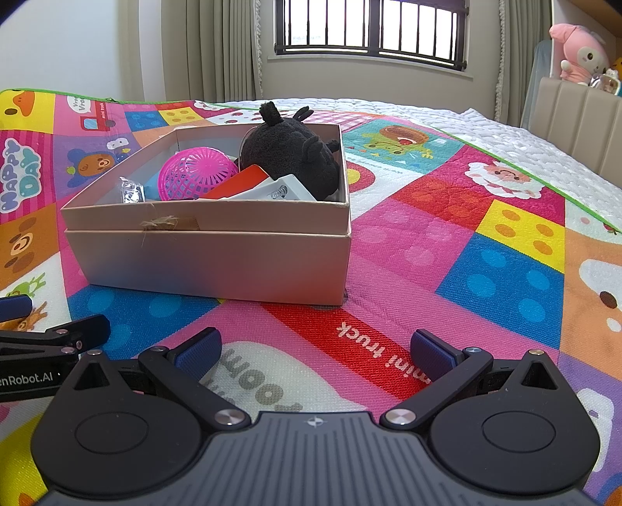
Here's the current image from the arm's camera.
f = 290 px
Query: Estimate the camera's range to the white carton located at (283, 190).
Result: The camera is 0.205m from the white carton located at (283, 190).
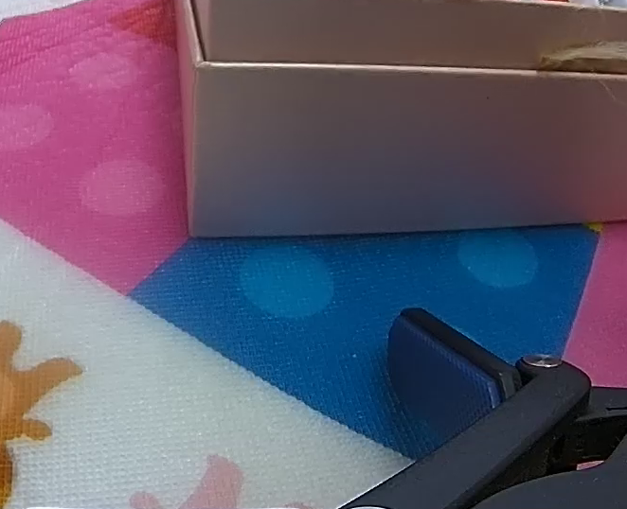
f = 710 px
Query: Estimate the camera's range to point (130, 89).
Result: The camera is 0.221m from point (130, 89).
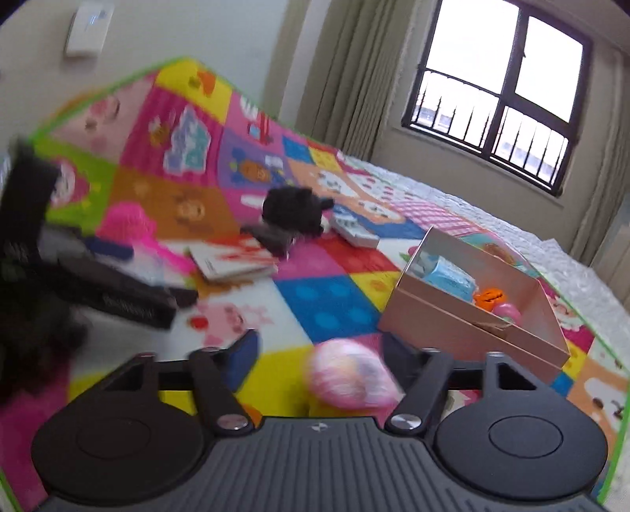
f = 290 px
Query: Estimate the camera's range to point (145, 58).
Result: The camera is 0.761m from point (145, 58).
